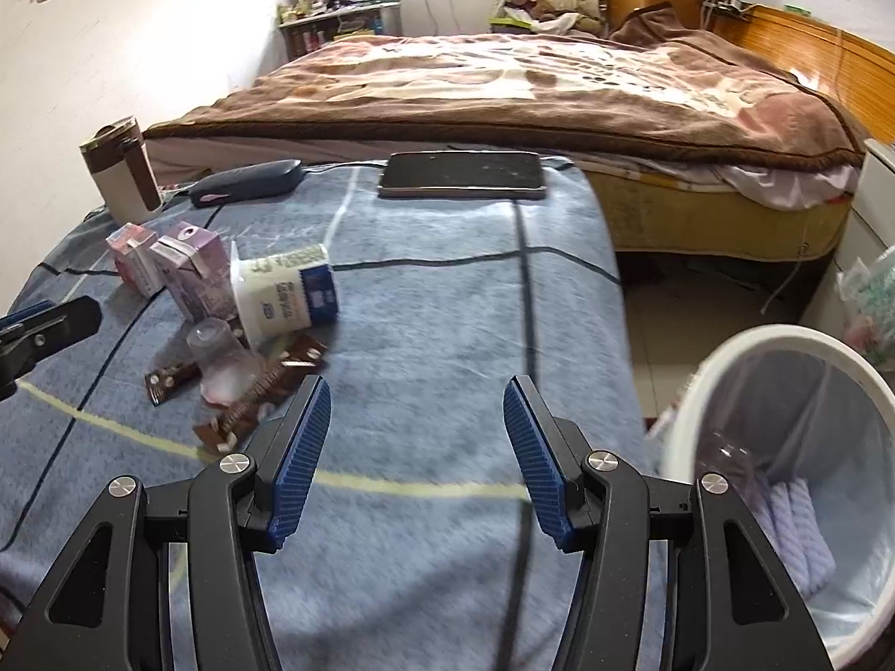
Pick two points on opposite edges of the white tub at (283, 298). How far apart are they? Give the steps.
Physical span ≈ 5.9 cm
Edges: (234, 297), (333, 280)
Span in pixels = √((333 - 234)² + (297 - 280)²) = 100 px
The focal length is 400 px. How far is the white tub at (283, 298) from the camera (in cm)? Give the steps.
Depth = focal length · physical span / span in pixels = 400 · 5.9 / 100 = 23.6 cm
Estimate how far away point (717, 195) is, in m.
0.574
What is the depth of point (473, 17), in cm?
224.7
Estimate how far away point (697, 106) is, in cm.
76.1
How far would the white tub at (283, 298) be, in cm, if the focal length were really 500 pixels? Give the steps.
Depth = focal length · physical span / span in pixels = 500 · 5.9 / 100 = 29.5 cm
